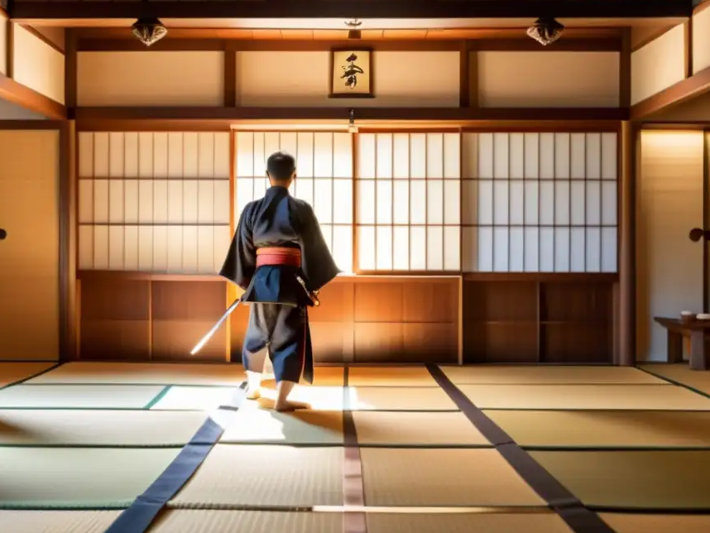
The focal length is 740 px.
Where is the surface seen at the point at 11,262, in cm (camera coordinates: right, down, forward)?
(-276, -3, 594)

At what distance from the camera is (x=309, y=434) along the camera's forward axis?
11.0 feet

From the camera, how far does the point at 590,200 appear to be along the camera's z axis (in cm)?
596

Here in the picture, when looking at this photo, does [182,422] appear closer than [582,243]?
Yes

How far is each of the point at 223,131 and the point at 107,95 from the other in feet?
3.16

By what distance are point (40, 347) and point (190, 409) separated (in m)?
2.59

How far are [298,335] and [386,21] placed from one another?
232 centimetres

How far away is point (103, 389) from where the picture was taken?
14.9ft

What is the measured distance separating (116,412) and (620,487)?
2.52 meters

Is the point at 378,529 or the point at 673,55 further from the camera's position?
the point at 673,55

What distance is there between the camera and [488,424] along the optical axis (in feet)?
11.7

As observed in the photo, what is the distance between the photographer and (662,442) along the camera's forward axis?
3.24 m

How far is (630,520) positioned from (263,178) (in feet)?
14.2

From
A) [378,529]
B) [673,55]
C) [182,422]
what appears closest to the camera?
[378,529]

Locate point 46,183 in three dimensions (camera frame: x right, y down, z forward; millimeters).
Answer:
(-2468, -665, 5925)

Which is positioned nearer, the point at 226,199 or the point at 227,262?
the point at 227,262

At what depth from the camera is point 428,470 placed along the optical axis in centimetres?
274

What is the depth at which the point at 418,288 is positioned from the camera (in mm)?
5912

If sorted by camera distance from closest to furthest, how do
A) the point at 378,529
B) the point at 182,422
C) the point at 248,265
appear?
the point at 378,529 → the point at 182,422 → the point at 248,265

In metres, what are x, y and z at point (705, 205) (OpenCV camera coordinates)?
(2.88, -0.50, 6.08)

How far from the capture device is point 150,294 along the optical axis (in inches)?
234

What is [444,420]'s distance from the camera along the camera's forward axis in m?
3.67

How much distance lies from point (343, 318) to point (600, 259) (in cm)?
212
